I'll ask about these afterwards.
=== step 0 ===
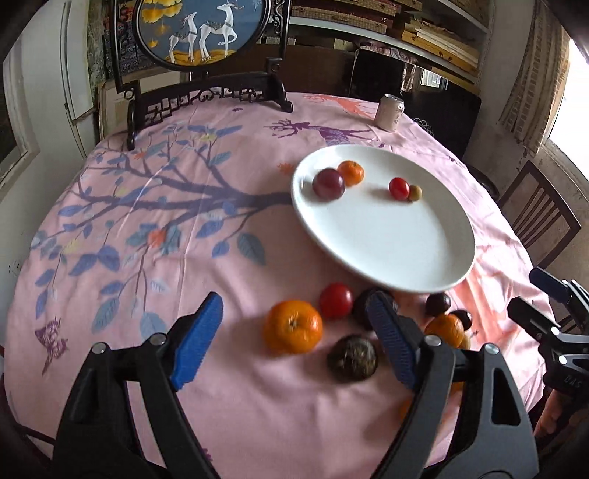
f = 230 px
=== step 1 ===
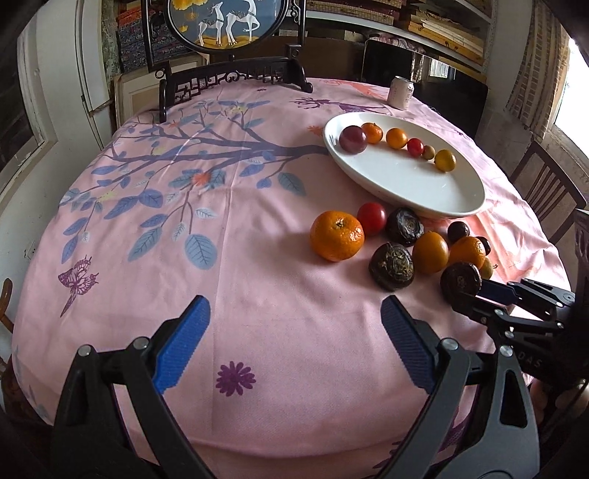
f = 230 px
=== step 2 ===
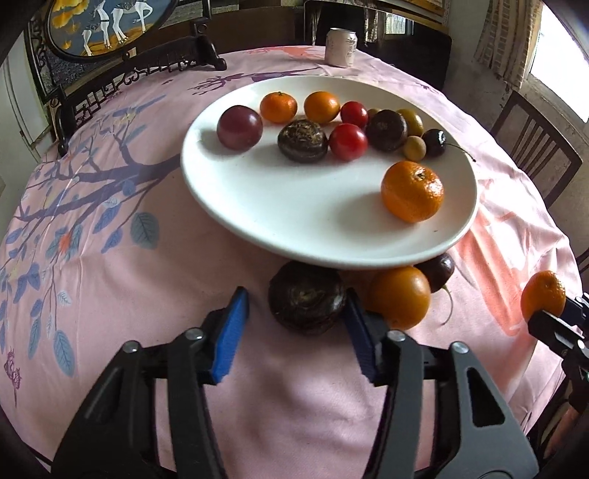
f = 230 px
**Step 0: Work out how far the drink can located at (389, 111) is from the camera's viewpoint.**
462 millimetres

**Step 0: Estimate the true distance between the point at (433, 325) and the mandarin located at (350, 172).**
212 millimetres

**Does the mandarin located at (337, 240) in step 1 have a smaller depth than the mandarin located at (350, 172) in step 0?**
yes

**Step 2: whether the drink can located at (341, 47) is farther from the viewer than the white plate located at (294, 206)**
yes

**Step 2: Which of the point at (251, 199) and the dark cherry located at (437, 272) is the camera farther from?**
the point at (251, 199)

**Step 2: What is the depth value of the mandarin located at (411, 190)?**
127 millimetres

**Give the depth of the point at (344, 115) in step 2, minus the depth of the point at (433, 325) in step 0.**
34 millimetres

